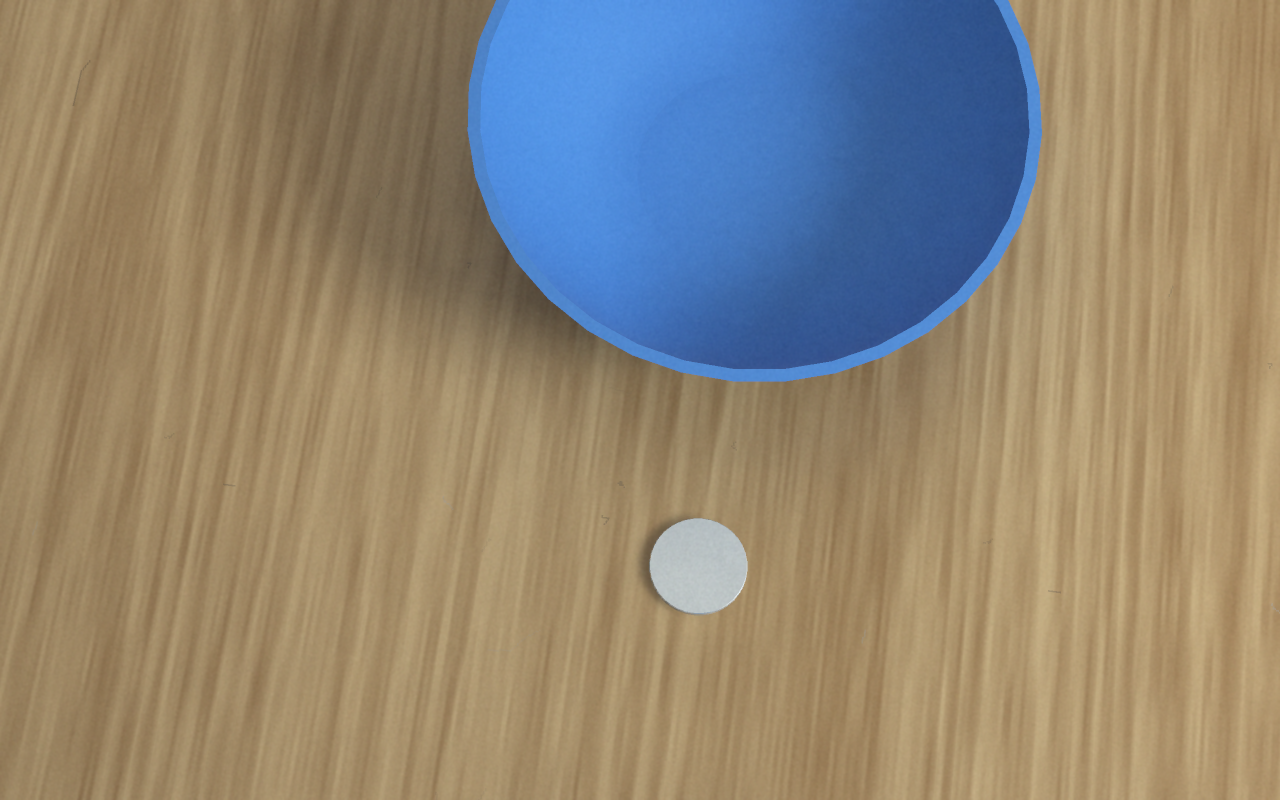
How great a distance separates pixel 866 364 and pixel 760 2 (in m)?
0.099

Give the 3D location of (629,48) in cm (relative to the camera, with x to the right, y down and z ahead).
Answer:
(-0.3, -9.0, 56.9)

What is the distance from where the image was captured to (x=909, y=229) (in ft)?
1.820

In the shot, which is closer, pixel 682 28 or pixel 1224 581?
pixel 1224 581

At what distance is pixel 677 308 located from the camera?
0.549 meters

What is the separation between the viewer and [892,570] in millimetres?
538

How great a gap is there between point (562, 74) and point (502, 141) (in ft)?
0.104

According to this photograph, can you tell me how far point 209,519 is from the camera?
0.541m

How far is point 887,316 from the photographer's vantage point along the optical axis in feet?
1.753

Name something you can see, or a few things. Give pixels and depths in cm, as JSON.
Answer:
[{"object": "coin", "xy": [698, 566], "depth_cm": 53.6}]

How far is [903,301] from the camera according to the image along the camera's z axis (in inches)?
21.11

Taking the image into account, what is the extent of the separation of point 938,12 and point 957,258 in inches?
2.61

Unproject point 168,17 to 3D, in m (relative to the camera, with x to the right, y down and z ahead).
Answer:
(-0.124, -0.101, 0.582)

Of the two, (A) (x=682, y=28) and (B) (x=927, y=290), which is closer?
(B) (x=927, y=290)

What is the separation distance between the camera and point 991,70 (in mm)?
545

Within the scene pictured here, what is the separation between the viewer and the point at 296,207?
0.566 metres

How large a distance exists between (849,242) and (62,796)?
0.234 m
